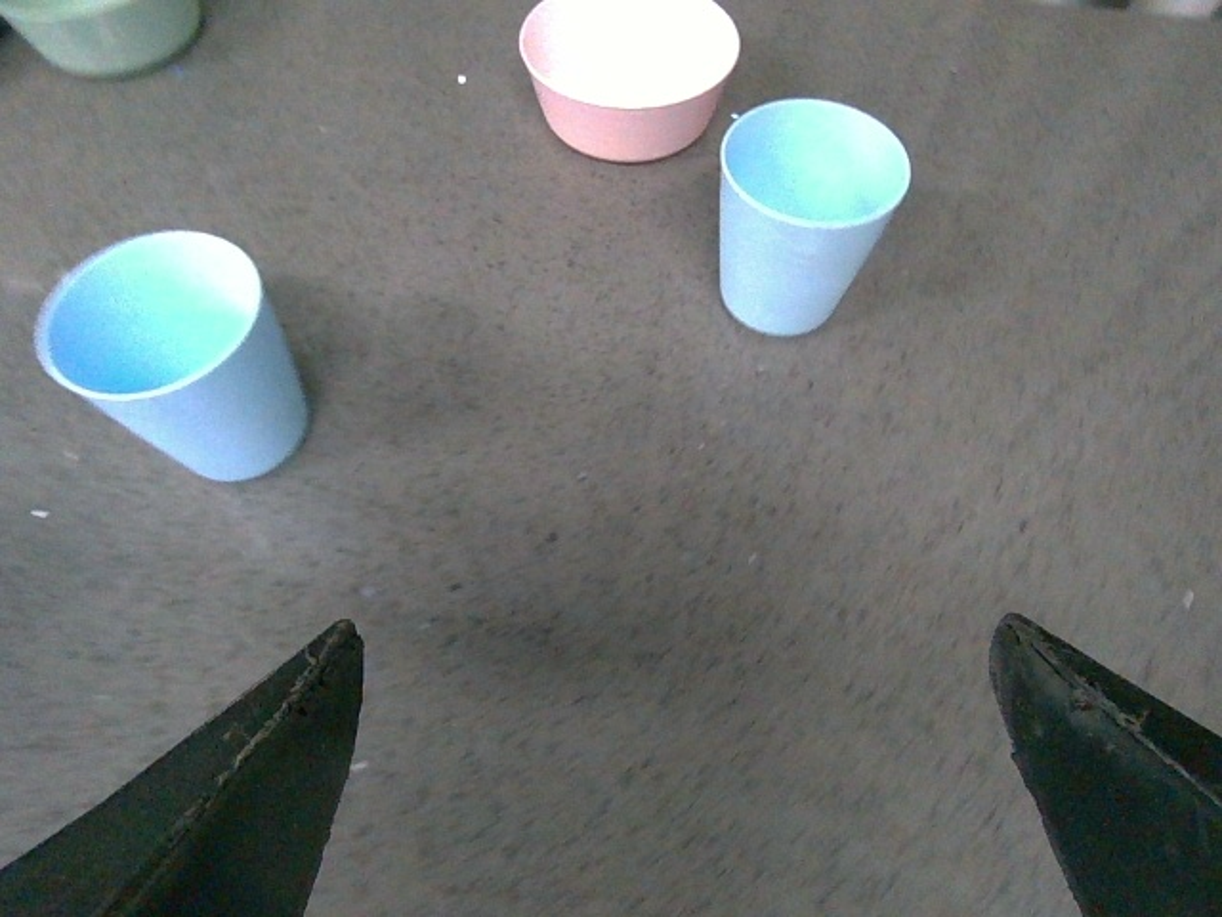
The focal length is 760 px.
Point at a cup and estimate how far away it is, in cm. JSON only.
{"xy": [816, 172], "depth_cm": 34.6}
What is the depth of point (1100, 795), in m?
0.080
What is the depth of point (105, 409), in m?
0.262
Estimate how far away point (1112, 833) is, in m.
0.079
